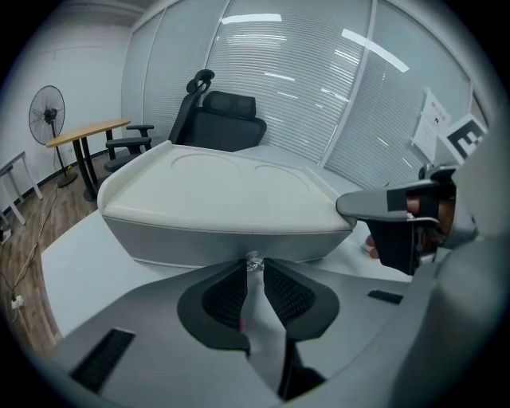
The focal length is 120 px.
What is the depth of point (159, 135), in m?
1.074
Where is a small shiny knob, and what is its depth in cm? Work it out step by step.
Location: (253, 260)
Opposite edges: (254, 251), (256, 271)
Size in the image = sqrt((256 - 254)^2 + (271 - 251)^2) = 20 px
True size: about 1.6 cm
Depth = focal length * true size / size in the image = 120 * 1.6 / 20 = 9.6 cm
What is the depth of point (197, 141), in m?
0.661
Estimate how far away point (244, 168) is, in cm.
14.3
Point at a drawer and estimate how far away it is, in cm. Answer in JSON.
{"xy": [184, 242], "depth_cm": 7.6}
